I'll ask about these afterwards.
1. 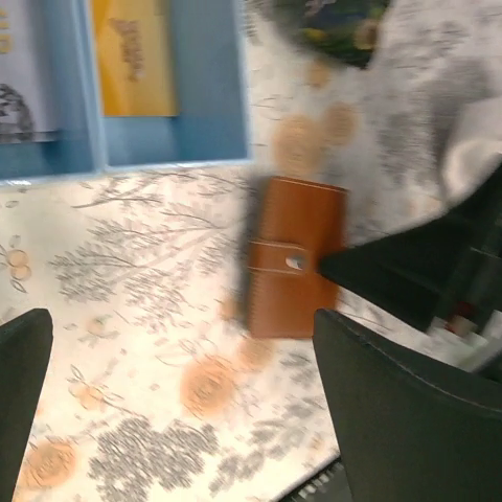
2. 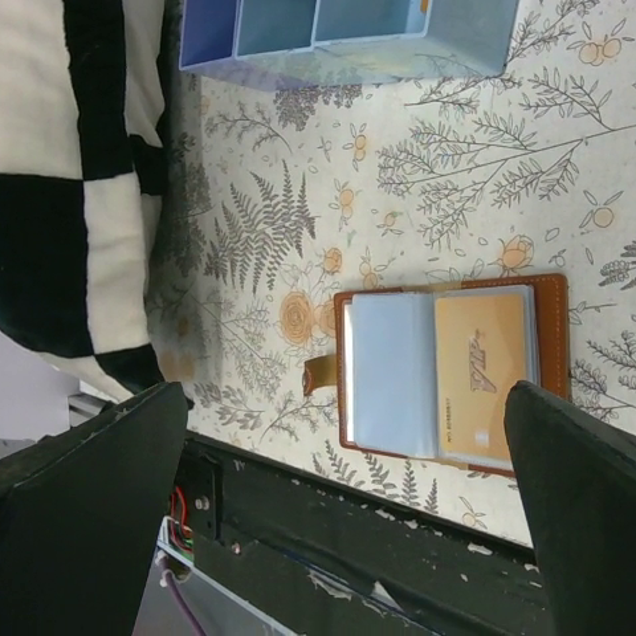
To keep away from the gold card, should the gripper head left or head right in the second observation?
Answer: Left.
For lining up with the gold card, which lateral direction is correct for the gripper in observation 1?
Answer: Left.
